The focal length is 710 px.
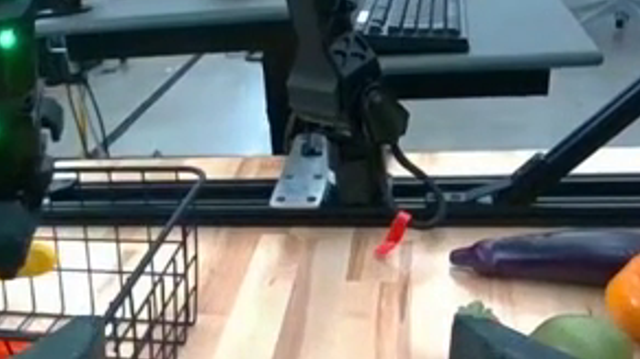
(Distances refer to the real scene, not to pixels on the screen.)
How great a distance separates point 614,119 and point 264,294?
12.80 inches

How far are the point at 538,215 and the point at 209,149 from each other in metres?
2.600

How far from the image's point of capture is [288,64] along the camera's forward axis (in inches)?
40.06

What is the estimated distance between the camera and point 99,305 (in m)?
0.593

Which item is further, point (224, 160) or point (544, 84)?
point (544, 84)

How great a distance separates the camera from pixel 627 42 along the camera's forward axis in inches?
163.55

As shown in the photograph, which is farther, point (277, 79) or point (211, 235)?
point (277, 79)

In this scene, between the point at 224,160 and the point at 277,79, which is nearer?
the point at 224,160

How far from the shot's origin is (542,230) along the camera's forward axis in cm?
67.2

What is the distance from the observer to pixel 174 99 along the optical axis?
12.595 feet

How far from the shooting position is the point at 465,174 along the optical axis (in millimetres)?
773

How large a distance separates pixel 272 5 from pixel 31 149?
0.618 metres

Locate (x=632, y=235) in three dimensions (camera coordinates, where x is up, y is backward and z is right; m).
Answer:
(-0.044, -0.584, 0.237)

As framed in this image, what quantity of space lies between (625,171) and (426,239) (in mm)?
211

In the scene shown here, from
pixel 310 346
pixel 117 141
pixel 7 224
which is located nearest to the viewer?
pixel 7 224

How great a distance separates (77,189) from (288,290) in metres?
0.312

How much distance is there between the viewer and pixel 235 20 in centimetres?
99.4

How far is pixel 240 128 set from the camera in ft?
11.081

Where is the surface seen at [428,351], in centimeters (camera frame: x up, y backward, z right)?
(-12.4, -52.0, 7.6)

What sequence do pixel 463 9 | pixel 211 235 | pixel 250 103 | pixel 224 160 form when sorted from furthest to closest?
pixel 250 103 > pixel 463 9 > pixel 224 160 > pixel 211 235

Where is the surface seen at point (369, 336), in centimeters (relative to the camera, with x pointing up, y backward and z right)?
(-11.8, -53.9, 3.5)

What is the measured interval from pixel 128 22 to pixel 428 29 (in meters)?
0.426

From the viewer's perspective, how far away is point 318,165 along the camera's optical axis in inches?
30.04
